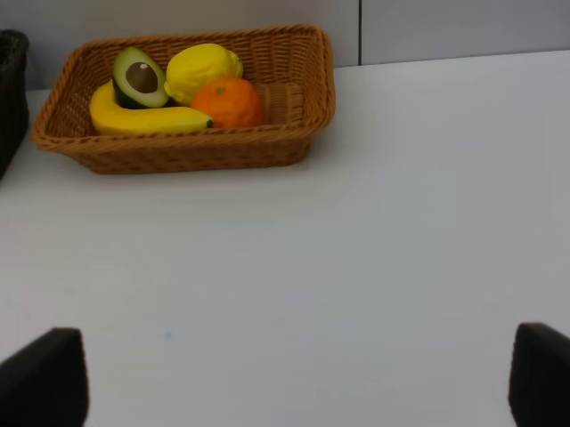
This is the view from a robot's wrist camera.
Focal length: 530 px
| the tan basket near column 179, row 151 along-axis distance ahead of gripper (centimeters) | 41 |
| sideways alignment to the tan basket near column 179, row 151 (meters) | 0.11 to the left |
